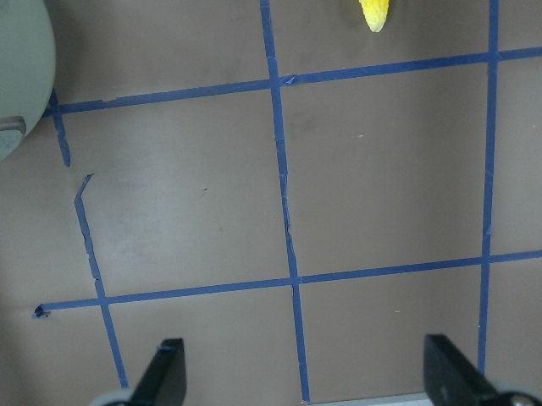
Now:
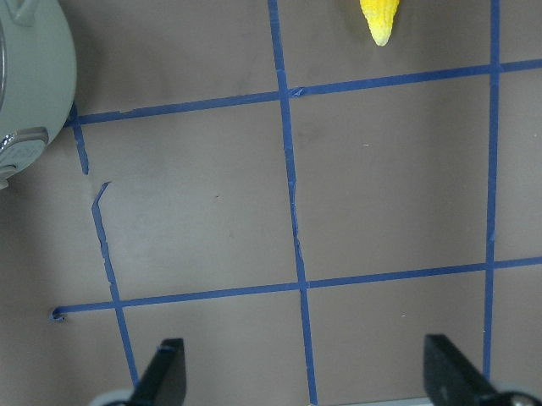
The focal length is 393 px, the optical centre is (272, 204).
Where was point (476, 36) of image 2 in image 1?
[474, 23]
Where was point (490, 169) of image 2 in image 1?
[487, 161]
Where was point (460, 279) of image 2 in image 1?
[455, 274]
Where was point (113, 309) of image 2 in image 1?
[98, 307]
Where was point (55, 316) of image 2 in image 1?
[38, 314]
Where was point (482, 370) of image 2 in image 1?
[478, 369]
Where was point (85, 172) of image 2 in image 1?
[67, 164]
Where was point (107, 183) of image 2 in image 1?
[91, 176]
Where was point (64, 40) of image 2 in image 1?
[41, 23]
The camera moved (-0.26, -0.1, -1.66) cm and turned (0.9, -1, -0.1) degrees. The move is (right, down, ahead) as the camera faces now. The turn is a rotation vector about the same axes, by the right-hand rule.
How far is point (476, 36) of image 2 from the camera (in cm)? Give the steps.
Match in image 1: (474, 23)
Lens distortion: small
Corrected for the turn = (474, 23) rotated by (-0.9, 1, 0.1) degrees = (482, 29)
Parallax in y = 29 − 36 = -7 px, too small to triangulate
Depth ≈ 42.5 cm
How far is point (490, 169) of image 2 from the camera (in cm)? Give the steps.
Match in image 1: (487, 161)
Lens distortion: small
Corrected for the turn = (487, 161) rotated by (-0.9, 1, 0.1) degrees = (496, 167)
Parallax in x = 496 − 490 = 6 px, too small to triangulate
Depth ≈ 46.3 cm
